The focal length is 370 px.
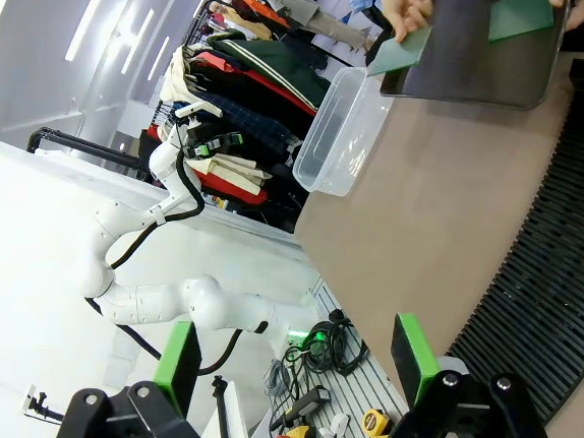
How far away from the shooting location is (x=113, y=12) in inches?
124.80

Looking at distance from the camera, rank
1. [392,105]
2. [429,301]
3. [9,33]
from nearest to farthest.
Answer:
[429,301], [392,105], [9,33]

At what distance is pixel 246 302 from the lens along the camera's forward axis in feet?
3.361

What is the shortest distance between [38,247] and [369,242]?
198.9 cm

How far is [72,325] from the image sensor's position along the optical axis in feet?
6.617

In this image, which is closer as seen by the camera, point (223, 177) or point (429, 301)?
point (429, 301)

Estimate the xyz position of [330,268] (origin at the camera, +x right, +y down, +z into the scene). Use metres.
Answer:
(0.091, 0.118, 0.865)

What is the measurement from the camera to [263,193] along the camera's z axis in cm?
226.0

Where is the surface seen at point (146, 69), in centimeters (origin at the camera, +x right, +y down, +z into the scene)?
(-271.2, -279.0, 608.0)

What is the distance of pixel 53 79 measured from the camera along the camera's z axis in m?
2.543

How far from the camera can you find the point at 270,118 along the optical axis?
6.519 ft

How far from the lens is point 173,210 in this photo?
1.020m

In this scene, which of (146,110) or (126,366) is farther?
(146,110)

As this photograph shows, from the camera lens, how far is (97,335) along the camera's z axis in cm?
207.9

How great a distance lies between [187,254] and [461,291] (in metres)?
1.800

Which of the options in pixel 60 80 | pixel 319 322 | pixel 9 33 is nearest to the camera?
pixel 319 322

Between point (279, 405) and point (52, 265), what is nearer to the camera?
point (279, 405)

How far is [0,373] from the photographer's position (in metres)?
1.997

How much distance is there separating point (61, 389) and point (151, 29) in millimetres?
5477

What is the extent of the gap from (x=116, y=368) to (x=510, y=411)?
264.7 centimetres

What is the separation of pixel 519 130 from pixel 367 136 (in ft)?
1.363

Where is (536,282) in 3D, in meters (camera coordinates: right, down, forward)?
(0.286, 0.073, 0.359)

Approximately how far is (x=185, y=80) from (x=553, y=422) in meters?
2.062
